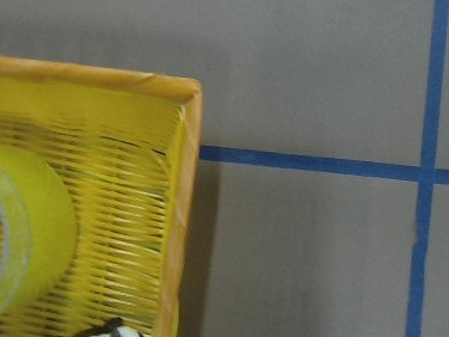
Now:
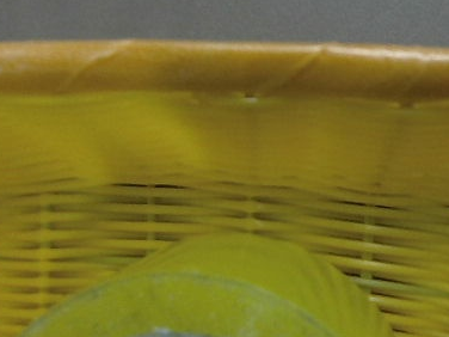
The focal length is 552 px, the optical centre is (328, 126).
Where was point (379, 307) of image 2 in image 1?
[64, 182]
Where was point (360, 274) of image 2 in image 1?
[60, 167]
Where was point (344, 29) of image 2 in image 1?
[70, 53]
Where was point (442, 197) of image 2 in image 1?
[95, 132]
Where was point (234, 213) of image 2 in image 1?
[4, 135]
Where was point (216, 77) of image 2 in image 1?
out of view
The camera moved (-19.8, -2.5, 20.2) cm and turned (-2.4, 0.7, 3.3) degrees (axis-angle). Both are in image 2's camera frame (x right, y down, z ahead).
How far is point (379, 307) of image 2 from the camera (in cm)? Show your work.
Match in image 1: (64, 182)
Lens distortion: small
Corrected for the turn = (64, 182) rotated by (2.4, -0.7, -3.3) degrees = (60, 174)
Parallax in x = 60 - 379 = -319 px
Pixels from centre = 60 - 328 = -268 px
Depth = (focal length · move right - pixels from centre · move ahead) / parallax = (552 · (-19.8) - (-268) · 20.2) / (-319) = (-10929.6 - (-5413.6)) / (-319) = -5516 / (-319) = 17.3 cm
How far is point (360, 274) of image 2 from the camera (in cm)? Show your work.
Match in image 1: (60, 167)
Lens distortion: small
Corrected for the turn = (60, 167) rotated by (2.4, -0.7, -3.3) degrees = (55, 160)
Parallax in x = 55 - 360 = -305 px
Pixels from centre = 55 - 328 = -273 px
Depth = (focal length · move right - pixels from centre · move ahead) / parallax = (552 · (-19.8) - (-273) · 20.2) / (-305) = (-10929.6 - (-5514.6)) / (-305) = -5415 / (-305) = 17.8 cm
